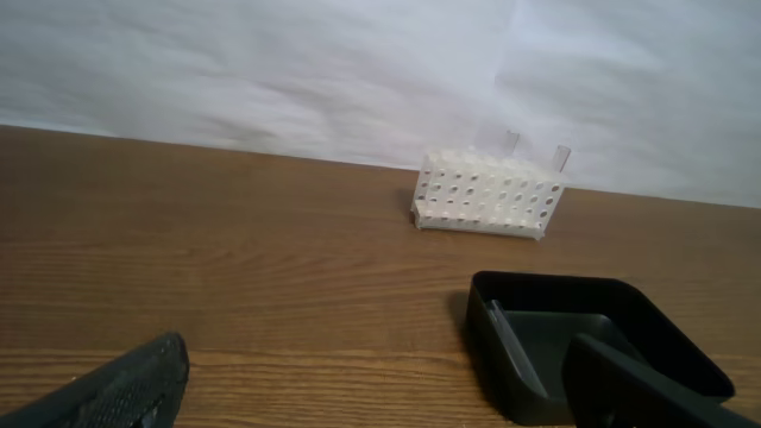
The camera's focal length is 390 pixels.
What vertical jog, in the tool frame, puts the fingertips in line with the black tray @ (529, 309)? 182 mm down
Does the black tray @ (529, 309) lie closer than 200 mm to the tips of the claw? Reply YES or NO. NO
